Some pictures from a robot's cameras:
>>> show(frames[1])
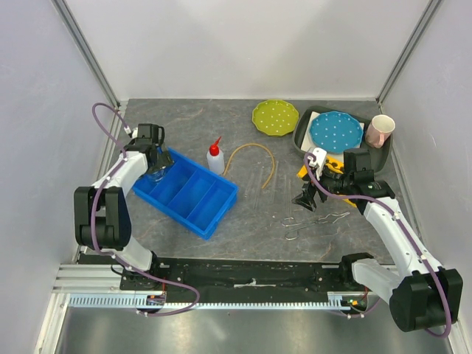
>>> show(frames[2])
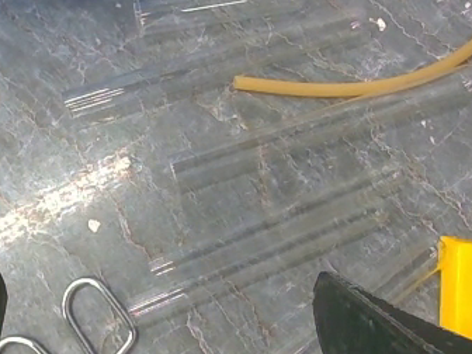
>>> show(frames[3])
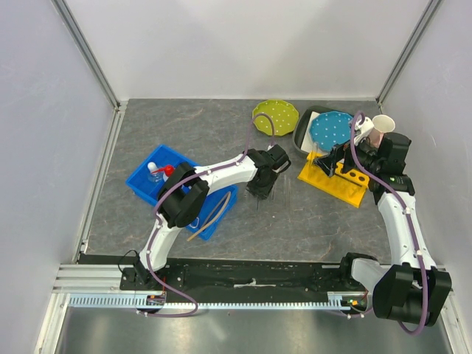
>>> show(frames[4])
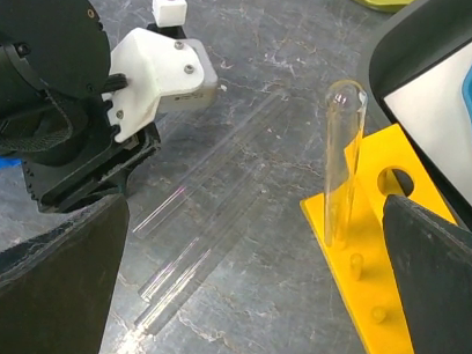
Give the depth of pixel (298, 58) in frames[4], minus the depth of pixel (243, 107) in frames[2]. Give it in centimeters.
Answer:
9.1
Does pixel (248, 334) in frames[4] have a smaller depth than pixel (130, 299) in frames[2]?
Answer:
no
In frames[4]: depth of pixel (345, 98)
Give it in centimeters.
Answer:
18.7
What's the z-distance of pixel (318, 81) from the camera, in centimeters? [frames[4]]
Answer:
40.1
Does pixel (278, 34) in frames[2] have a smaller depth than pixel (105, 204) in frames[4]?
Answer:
no
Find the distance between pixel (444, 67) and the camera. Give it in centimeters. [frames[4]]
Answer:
33.9
